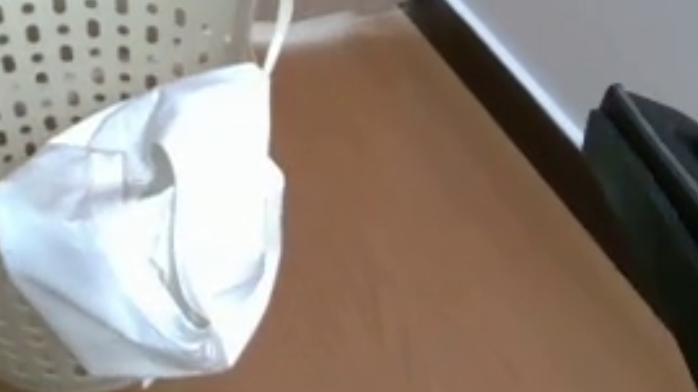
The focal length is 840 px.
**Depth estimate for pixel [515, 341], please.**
Around 1.021 m.

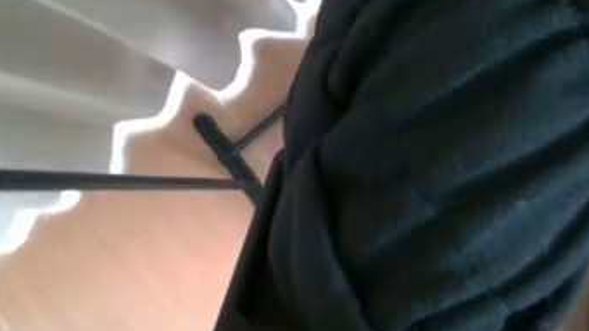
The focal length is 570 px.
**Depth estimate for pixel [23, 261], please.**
Around 1.492 m.

